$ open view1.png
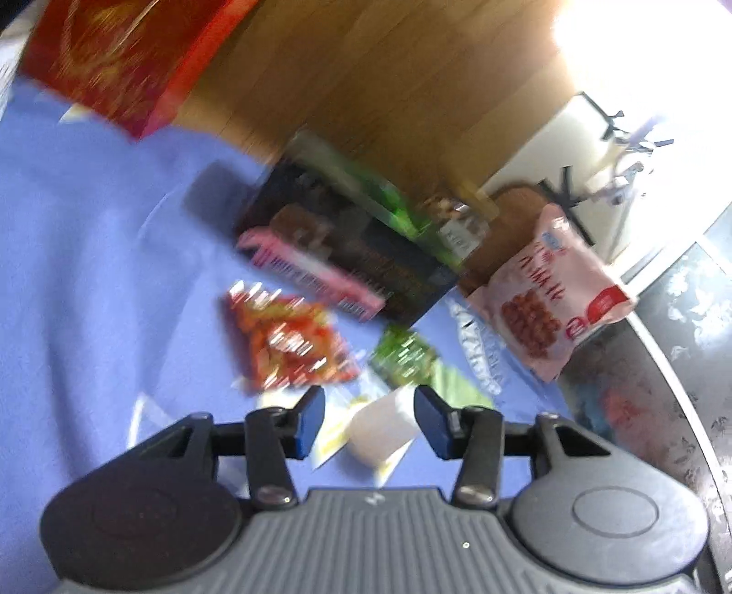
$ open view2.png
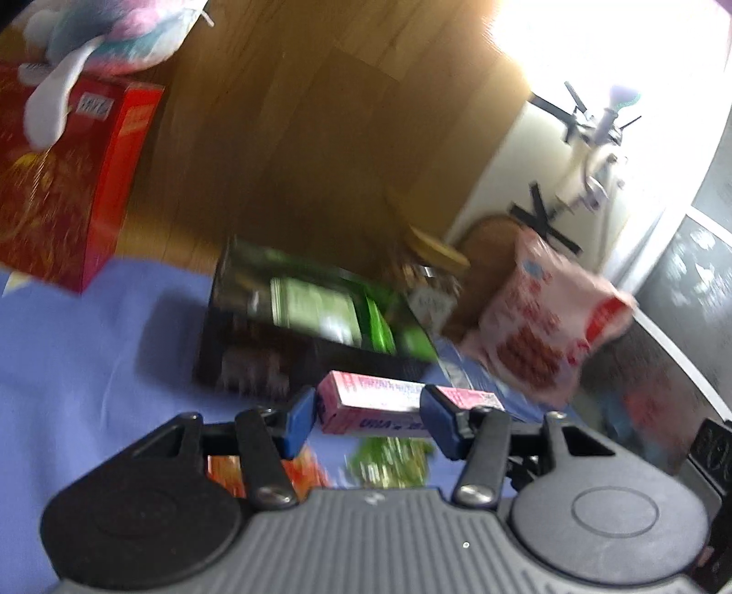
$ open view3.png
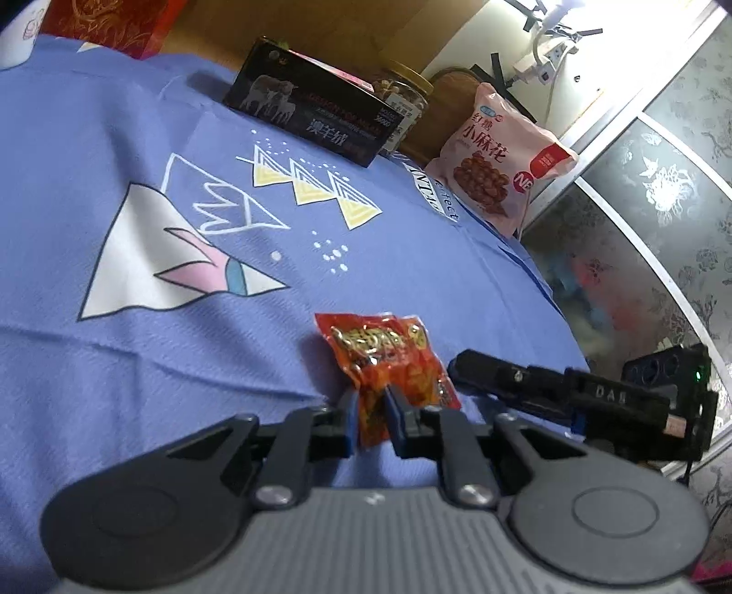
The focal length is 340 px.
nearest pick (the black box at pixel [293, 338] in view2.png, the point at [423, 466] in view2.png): The black box at pixel [293, 338] in view2.png.
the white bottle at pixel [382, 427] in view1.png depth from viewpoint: 7.5 inches.
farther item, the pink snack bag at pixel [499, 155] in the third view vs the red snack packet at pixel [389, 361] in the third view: The pink snack bag.
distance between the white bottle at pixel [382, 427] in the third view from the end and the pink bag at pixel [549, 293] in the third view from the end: 16.6 inches.
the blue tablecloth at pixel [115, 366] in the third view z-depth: 3.7 inches.
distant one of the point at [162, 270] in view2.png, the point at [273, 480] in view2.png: The point at [162, 270] in view2.png.
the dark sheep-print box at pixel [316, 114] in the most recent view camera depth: 13.1 inches.
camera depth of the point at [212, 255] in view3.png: 6.1 inches.
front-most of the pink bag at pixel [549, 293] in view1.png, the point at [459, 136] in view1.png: The point at [459, 136] in view1.png.
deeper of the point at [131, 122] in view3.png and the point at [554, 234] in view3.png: The point at [554, 234] in view3.png.
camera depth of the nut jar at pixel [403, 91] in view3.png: 17.4 inches.
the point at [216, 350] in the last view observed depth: 5.1 inches.
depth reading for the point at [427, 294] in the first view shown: 12.9 inches.
